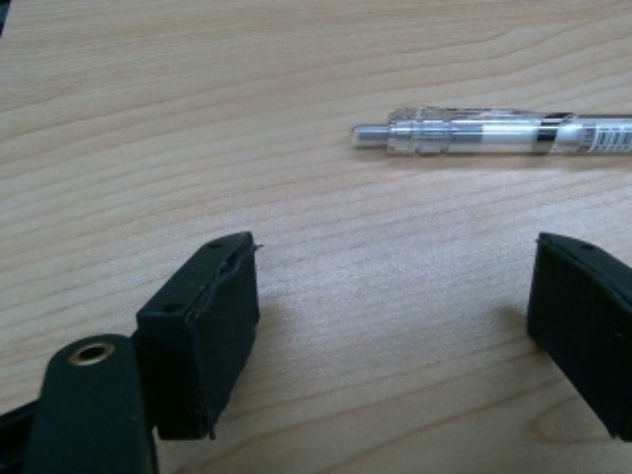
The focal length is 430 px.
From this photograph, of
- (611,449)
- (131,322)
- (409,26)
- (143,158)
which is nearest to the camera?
(611,449)

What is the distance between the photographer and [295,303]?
0.356 ft

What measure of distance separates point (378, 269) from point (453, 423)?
40 mm

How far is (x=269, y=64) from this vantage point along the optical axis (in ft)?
0.506

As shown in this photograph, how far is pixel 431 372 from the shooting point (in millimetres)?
97

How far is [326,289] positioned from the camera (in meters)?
0.110

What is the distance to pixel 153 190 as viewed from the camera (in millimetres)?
130

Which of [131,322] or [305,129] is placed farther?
[305,129]

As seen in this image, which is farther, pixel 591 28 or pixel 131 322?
pixel 591 28

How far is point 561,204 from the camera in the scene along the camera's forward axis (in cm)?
11.7

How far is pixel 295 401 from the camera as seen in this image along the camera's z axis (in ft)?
0.318

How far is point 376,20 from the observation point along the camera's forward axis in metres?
0.163

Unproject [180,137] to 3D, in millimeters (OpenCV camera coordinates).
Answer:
(-42, -32, 139)

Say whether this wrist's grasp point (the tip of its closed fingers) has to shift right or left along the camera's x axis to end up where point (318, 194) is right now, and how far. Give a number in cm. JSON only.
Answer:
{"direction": "left", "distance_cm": 1.8}

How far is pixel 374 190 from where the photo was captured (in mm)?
124

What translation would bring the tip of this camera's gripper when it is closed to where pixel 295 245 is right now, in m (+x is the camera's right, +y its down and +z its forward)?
(-0.025, -0.005, 0.004)

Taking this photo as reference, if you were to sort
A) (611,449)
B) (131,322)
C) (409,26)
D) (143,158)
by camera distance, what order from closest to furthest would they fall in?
(611,449) → (131,322) → (143,158) → (409,26)

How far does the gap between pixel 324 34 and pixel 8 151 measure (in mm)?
112

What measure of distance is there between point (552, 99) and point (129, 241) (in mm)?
139

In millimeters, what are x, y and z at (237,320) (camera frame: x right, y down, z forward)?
(-14, 16, 81)

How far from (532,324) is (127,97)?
0.471ft

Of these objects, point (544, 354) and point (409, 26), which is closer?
point (544, 354)

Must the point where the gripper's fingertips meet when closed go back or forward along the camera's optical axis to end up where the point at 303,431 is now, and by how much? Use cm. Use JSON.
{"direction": "back", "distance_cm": 1.8}

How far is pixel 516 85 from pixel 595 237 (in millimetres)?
61

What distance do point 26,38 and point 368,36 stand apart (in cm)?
12.9

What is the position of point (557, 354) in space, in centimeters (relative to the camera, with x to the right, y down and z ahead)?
(4.8, 2.3, 8.0)

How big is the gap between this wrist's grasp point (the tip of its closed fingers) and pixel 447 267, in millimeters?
15
